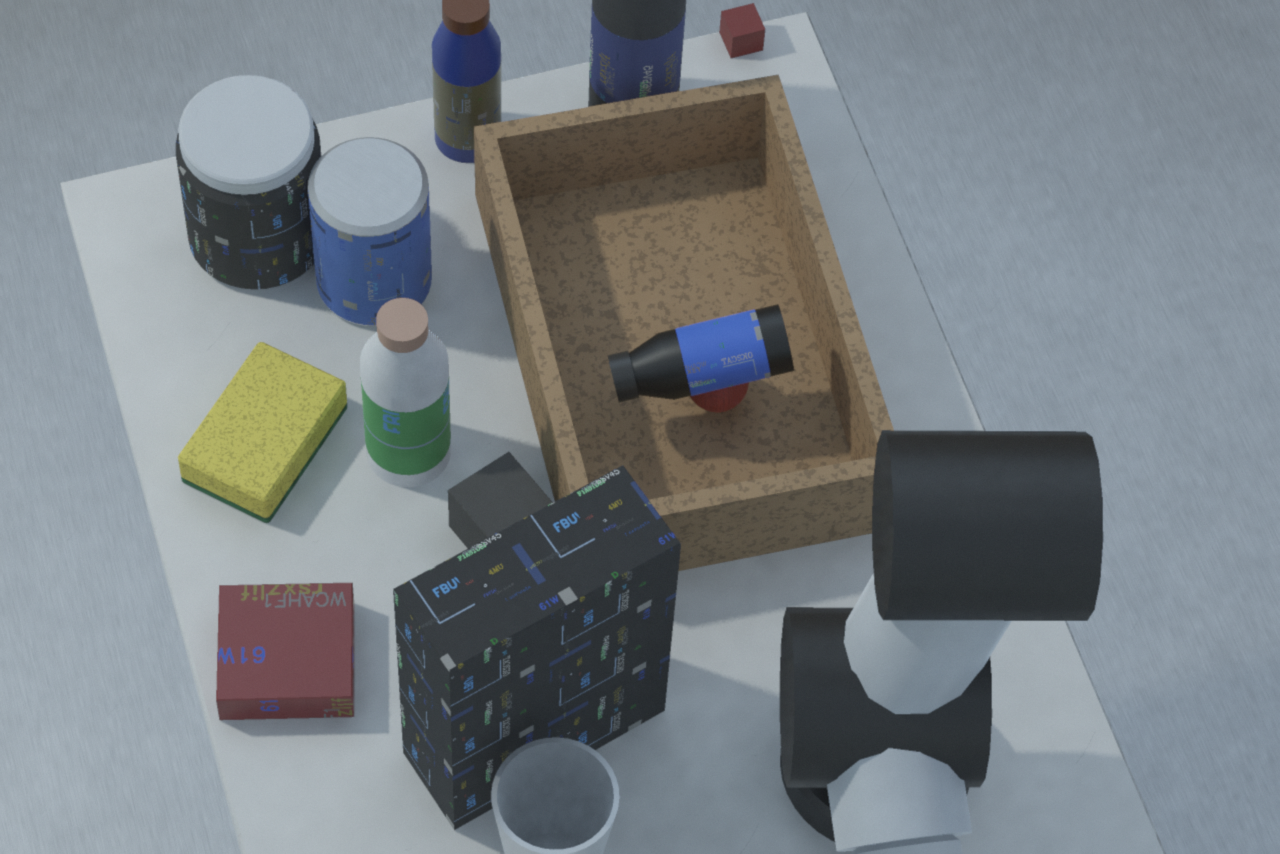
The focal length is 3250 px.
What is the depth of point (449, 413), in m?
1.978
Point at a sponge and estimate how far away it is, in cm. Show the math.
Location: (263, 432)
Edge pixels: (217, 498), (308, 364)
Span in pixels = sqrt((308 - 217)^2 + (498 - 364)^2) = 162 px
True span: about 10.2 cm
Depth = focal length * true span / span in pixels = 3250 * 10.2 / 162 = 204.6 cm
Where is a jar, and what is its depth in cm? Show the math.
Location: (248, 181)
Edge pixels: (240, 76), (263, 288)
Span in pixels = sqrt((263 - 240)^2 + (288 - 76)^2) = 213 px
True span: about 13.9 cm
Depth = focal length * true span / span in pixels = 3250 * 13.9 / 213 = 212.1 cm
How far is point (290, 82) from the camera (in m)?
3.136
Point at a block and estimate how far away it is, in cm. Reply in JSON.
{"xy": [742, 30], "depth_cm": 217.2}
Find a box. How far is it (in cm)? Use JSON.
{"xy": [536, 639], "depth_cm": 174.8}
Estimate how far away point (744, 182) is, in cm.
213.3
